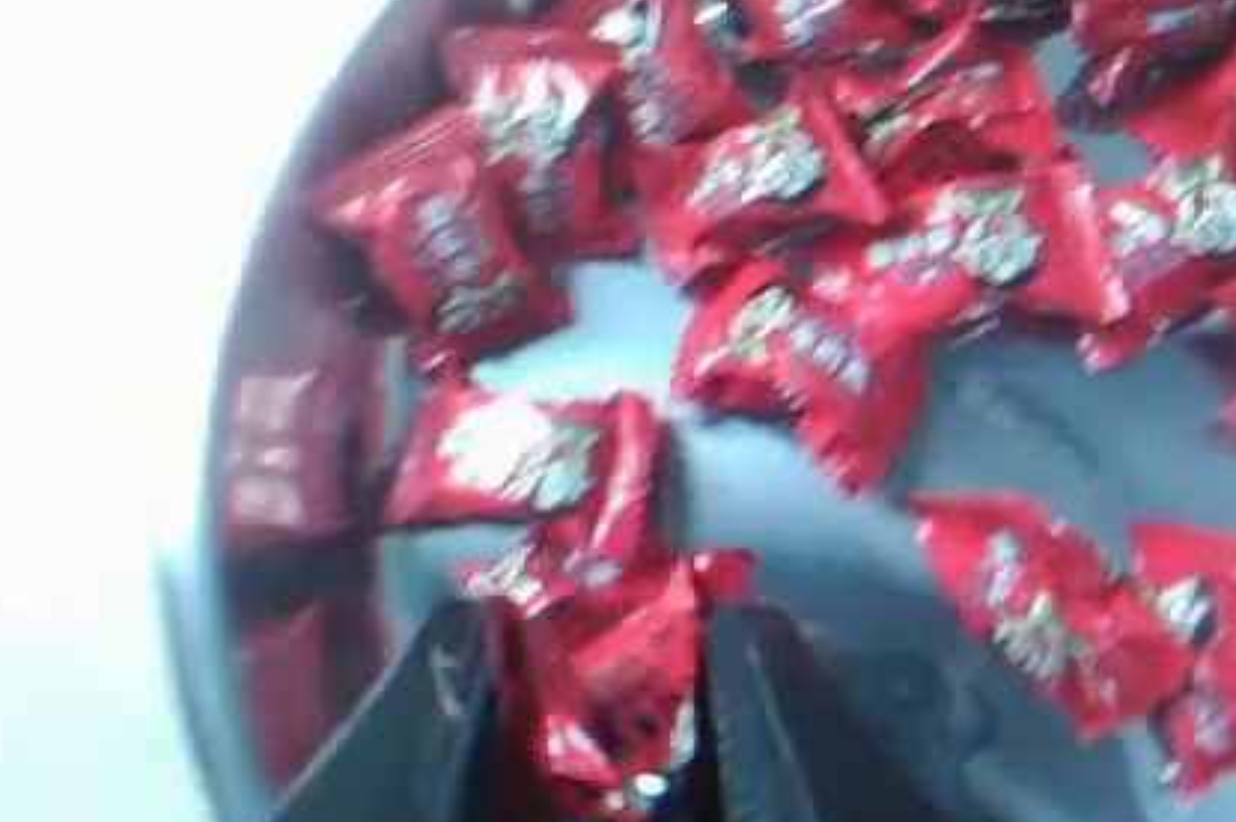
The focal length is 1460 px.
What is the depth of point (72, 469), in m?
0.264
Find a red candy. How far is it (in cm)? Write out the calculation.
Pixel: (1029, 582)
Edges: (995, 644), (1094, 545)
Size in pixels = √((1094 − 995)² + (644 − 545)²) = 140 px
Real size ≈ 2.1 cm
Distance from the camera = focal length × real size ÷ size in pixels = 1460 × 2.1 ÷ 140 = 21.9 cm
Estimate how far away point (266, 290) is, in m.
0.221
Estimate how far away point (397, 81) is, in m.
0.230
